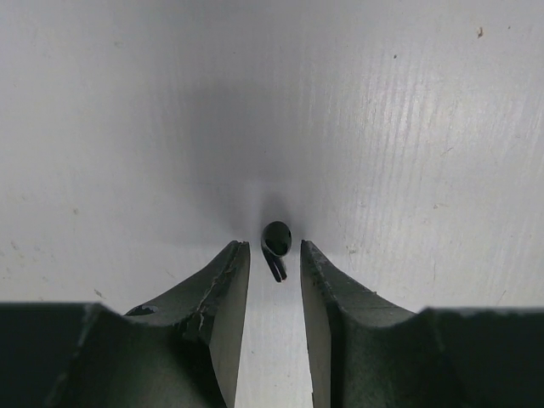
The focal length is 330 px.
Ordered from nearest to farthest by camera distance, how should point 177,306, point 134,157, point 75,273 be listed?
point 177,306, point 134,157, point 75,273

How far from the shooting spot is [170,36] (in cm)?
12.5

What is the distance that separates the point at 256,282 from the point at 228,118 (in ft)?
0.263

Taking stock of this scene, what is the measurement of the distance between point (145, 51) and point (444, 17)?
11.0 centimetres

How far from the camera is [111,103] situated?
13.7cm

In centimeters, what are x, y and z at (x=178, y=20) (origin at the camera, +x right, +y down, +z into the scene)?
(-3.5, -6.9, 12.3)

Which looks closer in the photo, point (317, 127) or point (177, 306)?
point (177, 306)

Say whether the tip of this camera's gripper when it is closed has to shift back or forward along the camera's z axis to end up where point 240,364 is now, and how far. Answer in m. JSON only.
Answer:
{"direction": "forward", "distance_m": 0.040}

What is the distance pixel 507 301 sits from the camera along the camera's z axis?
0.159 m

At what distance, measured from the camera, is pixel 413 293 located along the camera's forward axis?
0.161 meters

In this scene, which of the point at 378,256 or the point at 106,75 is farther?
the point at 378,256

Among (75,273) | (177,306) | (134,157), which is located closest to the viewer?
(177,306)

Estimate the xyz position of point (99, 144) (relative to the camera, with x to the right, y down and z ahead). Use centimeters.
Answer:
(-7.6, -2.8, 14.4)

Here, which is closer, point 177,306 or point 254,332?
point 177,306

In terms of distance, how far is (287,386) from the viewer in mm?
193

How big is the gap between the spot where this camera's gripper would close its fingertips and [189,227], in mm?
41

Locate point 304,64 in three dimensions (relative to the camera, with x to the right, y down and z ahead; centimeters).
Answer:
(1.2, -5.4, 12.5)

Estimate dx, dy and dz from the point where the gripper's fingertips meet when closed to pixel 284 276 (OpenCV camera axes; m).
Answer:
(0.006, 0.015, 0.009)

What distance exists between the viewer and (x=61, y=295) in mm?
180

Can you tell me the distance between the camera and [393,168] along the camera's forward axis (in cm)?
13.8

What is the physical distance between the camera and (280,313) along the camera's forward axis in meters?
0.172

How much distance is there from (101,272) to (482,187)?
0.605 ft

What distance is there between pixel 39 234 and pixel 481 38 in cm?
21.0

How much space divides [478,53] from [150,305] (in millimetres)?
136

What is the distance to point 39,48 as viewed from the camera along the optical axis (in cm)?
13.0

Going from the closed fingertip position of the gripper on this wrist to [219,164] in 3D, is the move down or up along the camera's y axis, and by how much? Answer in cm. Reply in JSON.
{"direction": "up", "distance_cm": 3.6}

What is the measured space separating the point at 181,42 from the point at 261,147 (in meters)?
0.050
